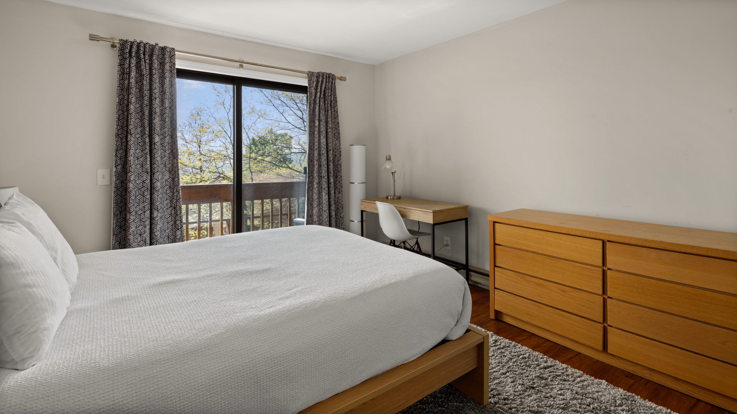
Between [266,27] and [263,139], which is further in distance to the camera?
[263,139]

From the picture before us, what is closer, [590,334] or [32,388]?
[32,388]

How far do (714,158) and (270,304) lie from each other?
2.60 m

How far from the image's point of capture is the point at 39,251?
4.12 ft

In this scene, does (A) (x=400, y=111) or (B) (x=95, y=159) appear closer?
(B) (x=95, y=159)

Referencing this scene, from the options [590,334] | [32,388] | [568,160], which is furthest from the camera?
[568,160]

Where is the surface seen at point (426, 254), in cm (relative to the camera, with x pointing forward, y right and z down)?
(408, 65, 54)

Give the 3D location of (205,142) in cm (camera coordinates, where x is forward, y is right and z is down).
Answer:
(351, -157, -62)

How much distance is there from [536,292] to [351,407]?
5.51 feet

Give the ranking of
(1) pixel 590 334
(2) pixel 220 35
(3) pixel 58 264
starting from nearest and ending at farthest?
(3) pixel 58 264, (1) pixel 590 334, (2) pixel 220 35

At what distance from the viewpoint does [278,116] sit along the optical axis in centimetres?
396

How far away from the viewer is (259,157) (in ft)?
12.6

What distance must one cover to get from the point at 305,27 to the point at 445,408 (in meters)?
3.13

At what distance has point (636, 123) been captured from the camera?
2416mm

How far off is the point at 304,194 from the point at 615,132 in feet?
9.70

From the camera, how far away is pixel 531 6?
282 cm

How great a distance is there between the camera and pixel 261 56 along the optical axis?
369 centimetres

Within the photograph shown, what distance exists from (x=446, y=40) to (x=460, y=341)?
303 cm

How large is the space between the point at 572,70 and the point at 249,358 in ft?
9.48

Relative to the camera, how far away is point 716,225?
7.05 feet

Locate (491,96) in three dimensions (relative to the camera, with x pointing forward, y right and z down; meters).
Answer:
(3.28, 1.11, -1.00)

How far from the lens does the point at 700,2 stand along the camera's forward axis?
2.13 metres

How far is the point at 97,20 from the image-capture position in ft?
9.43
